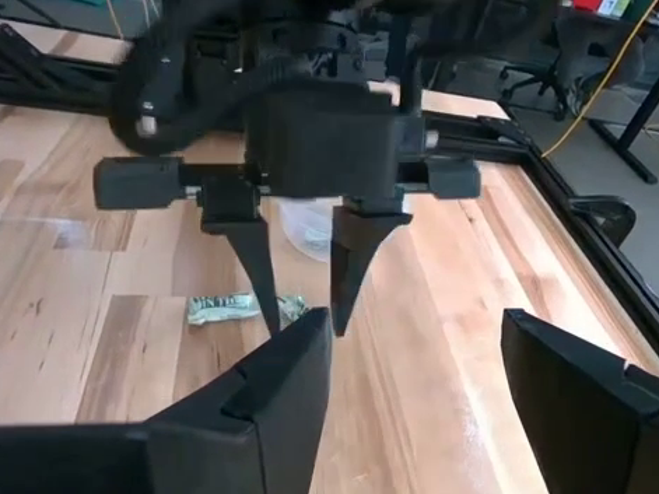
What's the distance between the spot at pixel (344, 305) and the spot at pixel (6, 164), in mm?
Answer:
299 millimetres
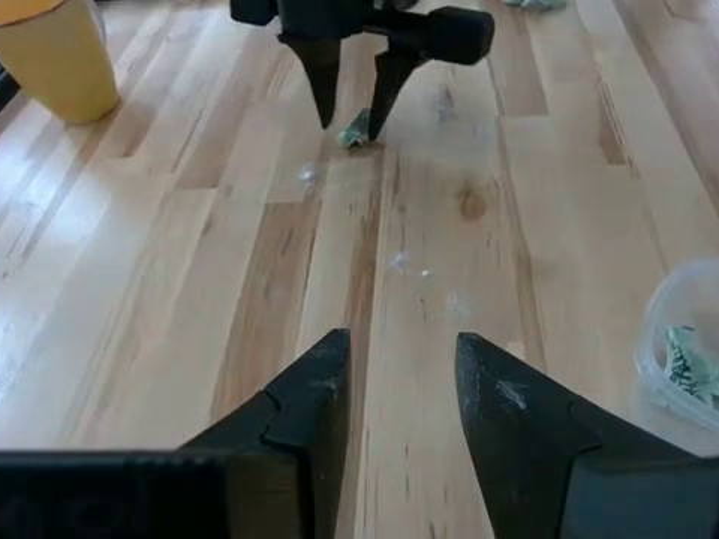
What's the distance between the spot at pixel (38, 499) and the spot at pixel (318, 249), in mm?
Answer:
299 millimetres
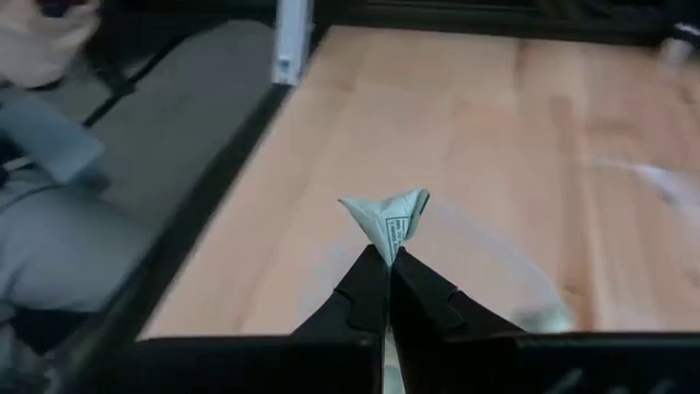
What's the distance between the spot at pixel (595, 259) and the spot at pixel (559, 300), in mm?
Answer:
34 millimetres
